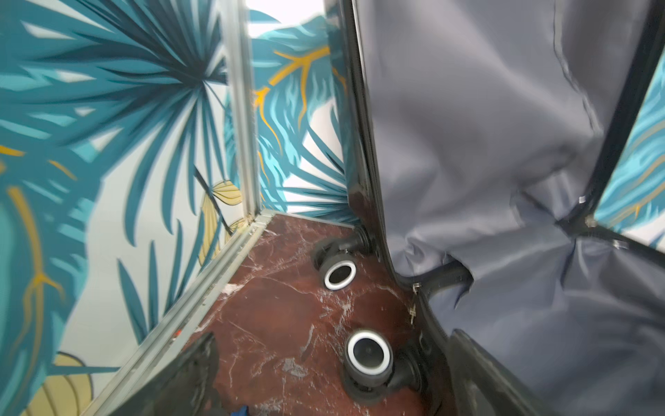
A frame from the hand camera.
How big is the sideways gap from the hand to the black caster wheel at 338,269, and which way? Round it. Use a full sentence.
To be in line with the black caster wheel at 338,269, the fingertips should slide 0.01 meters right.
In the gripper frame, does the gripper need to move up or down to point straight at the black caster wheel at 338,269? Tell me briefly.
It's down in the gripper's frame.
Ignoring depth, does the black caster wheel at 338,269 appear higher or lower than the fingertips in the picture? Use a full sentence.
In the picture, the black caster wheel at 338,269 appears higher than the fingertips.
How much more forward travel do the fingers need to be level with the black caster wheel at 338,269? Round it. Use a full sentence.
Projected onto the approach axis, the distance from the fingertips to the black caster wheel at 338,269 comes to 0.18 meters.
